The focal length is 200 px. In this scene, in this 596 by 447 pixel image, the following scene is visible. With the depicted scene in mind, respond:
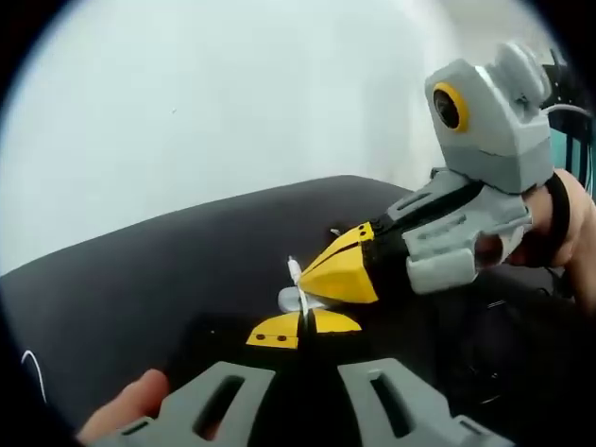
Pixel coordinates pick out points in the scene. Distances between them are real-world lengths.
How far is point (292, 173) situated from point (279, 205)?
0.416ft

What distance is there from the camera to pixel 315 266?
0.118 metres

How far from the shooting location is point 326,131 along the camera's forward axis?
1.315 ft

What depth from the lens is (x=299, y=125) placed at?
0.358 metres

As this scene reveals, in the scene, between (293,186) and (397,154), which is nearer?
(293,186)

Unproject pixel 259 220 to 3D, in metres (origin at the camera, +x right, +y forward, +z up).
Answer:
(-0.047, 0.242, 0.003)

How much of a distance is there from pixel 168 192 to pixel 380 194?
366 millimetres

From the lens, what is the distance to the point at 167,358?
77mm

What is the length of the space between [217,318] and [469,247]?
0.143 metres

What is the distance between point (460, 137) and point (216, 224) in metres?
0.251

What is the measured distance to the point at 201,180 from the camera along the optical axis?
289mm

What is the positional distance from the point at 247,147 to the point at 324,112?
7.38 inches

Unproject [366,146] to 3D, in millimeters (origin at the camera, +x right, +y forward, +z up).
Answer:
(186, 493, 211)

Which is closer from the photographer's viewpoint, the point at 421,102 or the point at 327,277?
the point at 327,277

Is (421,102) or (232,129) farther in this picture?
(421,102)

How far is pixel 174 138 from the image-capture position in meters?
0.238

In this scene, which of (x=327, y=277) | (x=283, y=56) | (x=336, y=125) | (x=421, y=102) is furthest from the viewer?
(x=421, y=102)

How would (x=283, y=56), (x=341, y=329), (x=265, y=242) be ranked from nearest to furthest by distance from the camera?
1. (x=341, y=329)
2. (x=265, y=242)
3. (x=283, y=56)

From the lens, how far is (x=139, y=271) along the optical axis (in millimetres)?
142

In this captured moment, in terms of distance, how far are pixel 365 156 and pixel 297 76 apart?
0.288m

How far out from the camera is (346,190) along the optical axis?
0.363 metres

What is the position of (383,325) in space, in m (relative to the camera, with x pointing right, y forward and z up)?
(0.055, 0.109, -0.066)

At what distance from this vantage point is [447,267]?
0.219 feet
